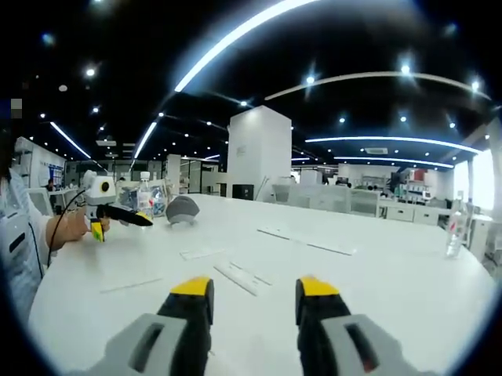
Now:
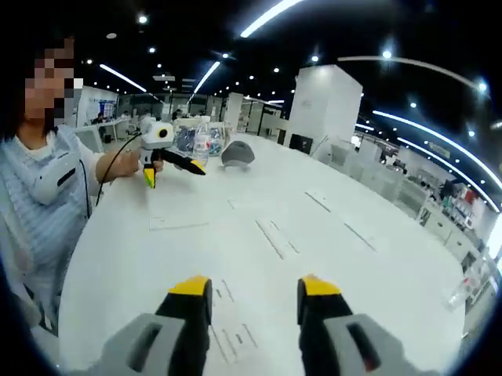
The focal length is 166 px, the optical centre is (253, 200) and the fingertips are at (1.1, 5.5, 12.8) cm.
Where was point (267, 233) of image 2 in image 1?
[229, 276]
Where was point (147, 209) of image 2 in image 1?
[98, 272]
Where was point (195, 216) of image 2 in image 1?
[147, 273]
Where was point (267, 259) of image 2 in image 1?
[236, 299]
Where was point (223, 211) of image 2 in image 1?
[176, 264]
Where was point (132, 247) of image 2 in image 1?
[85, 310]
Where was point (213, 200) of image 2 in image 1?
[164, 255]
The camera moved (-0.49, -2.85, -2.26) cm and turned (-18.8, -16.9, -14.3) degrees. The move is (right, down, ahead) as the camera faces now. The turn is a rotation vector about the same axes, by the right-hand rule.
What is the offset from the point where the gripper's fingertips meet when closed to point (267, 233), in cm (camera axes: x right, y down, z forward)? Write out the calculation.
Match in image 1: (229, 276)
Lens distortion: too large to triangulate
Estimated depth ≈ 29.2 cm
Right of the camera = (x - centre x) * depth / focal length = (267 - 253) * 29.2 / 166 = 2.5 cm
Down from the camera = (y - centre y) * depth / focal length = (233 - 200) * 29.2 / 166 = 5.8 cm
Offset = (right, down, depth) - fingertips = (2.5, 5.8, 29.2) - (1.1, 5.5, 12.8) = (1.4, 0.3, 16.4) cm
Between the fingers? no
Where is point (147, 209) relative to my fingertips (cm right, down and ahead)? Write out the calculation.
Match in image 1: (98, 272)
Lens distortion: too large to triangulate
Estimated depth ≈ 27.4 cm
Right of the camera ≈ -20.3 cm
Down from the camera ≈ 1.7 cm
Offset = (right, down, depth) - fingertips = (-20.3, 1.7, 27.4) - (1.1, 5.5, 12.8) = (-21.4, -3.8, 14.6) cm
Between the fingers? no
